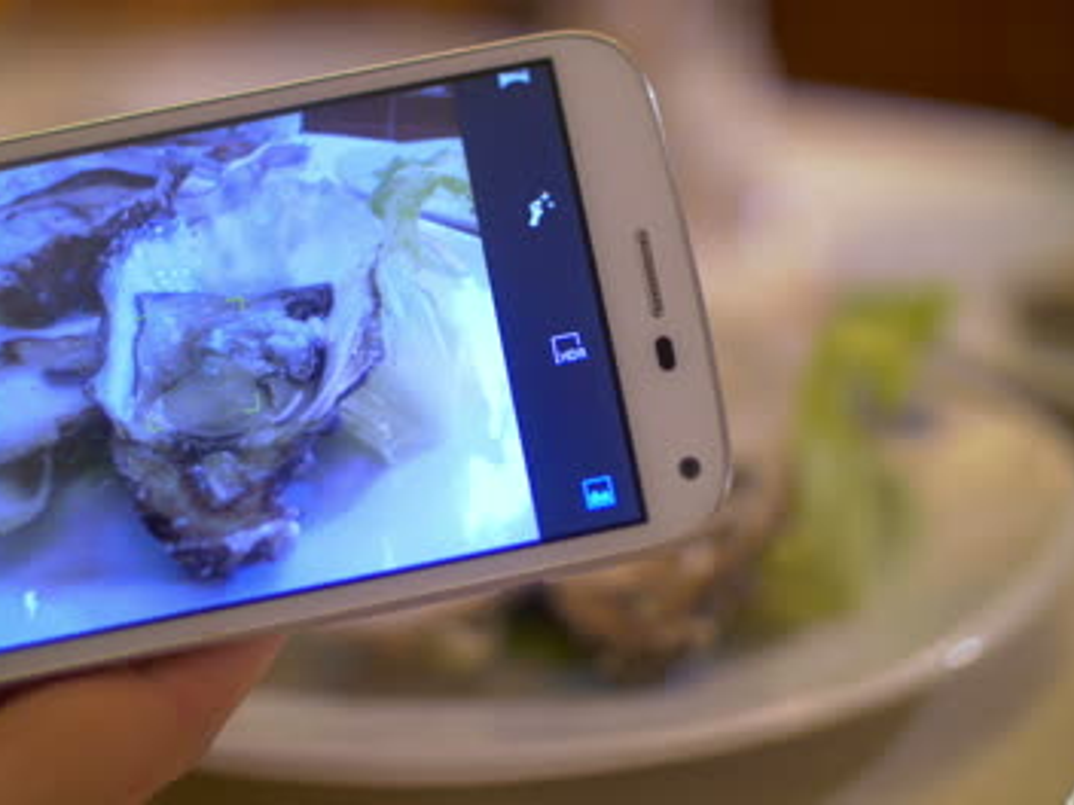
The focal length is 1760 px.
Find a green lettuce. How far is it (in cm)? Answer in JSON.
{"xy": [846, 458], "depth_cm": 47.7}
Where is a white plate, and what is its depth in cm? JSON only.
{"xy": [758, 690], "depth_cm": 40.8}
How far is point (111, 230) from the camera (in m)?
0.386
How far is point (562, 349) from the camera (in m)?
0.387
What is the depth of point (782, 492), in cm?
46.1
